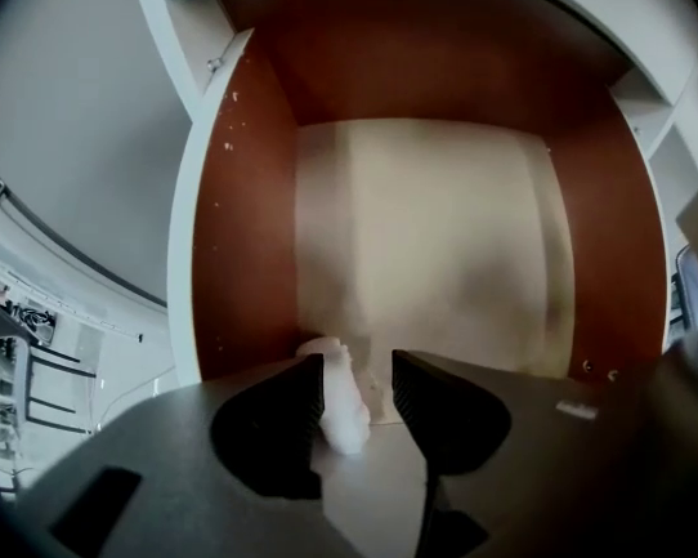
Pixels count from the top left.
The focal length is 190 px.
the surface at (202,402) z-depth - 4.5cm
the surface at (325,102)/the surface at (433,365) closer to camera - the surface at (433,365)
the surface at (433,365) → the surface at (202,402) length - 7.9cm
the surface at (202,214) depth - 5.9cm
